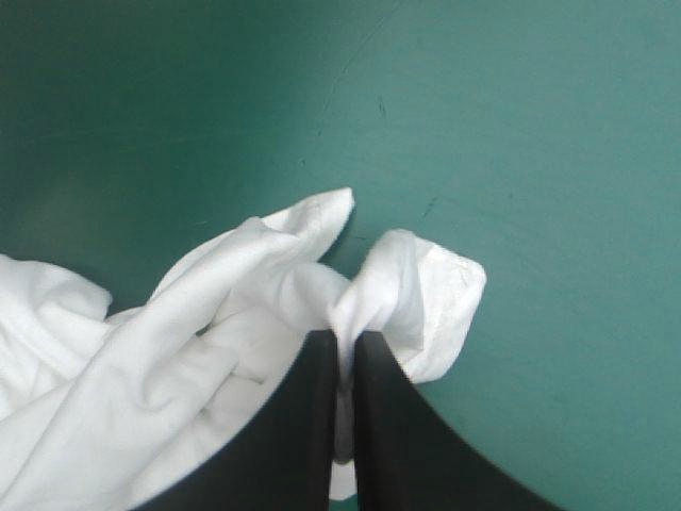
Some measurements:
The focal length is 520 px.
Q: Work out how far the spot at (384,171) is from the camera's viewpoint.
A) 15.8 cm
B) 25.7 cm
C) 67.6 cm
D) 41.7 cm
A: B) 25.7 cm
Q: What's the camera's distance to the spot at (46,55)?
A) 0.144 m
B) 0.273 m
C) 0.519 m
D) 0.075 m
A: B) 0.273 m
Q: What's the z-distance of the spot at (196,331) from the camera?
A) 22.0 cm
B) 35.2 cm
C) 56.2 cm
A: A) 22.0 cm
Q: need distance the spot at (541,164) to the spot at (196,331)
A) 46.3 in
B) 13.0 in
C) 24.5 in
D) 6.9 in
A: D) 6.9 in
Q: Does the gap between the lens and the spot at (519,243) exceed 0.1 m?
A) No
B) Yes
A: B) Yes
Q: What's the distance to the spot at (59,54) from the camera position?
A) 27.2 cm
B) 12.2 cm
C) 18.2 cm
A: A) 27.2 cm
